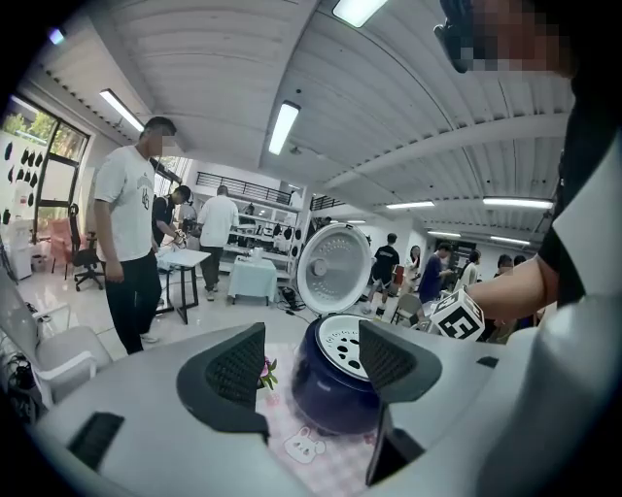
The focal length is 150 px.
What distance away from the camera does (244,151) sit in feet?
8.715

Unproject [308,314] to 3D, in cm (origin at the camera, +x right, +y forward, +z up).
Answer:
(-2.3, 229.9, -102.9)

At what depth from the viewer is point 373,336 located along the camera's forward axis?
0.073m

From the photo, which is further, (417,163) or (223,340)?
(417,163)

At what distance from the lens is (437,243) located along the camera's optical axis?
424.1 cm

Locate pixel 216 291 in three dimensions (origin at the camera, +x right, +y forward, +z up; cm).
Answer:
(-156.7, 217.9, -67.7)

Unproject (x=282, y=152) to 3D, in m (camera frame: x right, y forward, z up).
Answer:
(-0.577, 2.714, 2.065)

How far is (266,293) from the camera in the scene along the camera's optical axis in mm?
2180

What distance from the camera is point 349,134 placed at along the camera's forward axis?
1.863 meters

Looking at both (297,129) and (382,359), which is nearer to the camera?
(382,359)

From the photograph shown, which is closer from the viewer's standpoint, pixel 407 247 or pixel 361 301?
pixel 361 301

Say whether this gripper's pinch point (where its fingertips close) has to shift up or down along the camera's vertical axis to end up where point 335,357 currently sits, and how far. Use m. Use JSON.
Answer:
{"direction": "down", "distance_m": 0.147}

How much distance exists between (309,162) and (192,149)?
112.08 inches

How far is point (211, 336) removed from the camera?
63 millimetres

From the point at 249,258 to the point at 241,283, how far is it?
44.7cm

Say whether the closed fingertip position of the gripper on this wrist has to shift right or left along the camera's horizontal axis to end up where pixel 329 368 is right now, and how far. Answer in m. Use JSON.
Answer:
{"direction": "right", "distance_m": 0.027}

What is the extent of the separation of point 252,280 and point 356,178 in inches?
112.82

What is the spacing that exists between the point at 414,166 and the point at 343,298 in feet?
9.533

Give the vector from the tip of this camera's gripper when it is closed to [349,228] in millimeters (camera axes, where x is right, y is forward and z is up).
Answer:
(105, 301, 119)

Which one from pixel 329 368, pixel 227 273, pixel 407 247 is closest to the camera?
pixel 329 368

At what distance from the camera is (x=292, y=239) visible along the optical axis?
136.52 inches

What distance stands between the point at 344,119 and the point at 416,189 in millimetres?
2340

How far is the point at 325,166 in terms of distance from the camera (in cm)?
301.1

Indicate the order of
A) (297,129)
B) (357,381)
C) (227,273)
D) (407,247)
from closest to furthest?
(357,381), (297,129), (227,273), (407,247)

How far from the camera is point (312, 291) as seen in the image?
1.268 ft

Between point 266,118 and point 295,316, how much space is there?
9.792 ft

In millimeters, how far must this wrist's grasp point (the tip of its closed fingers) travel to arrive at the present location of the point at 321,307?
306
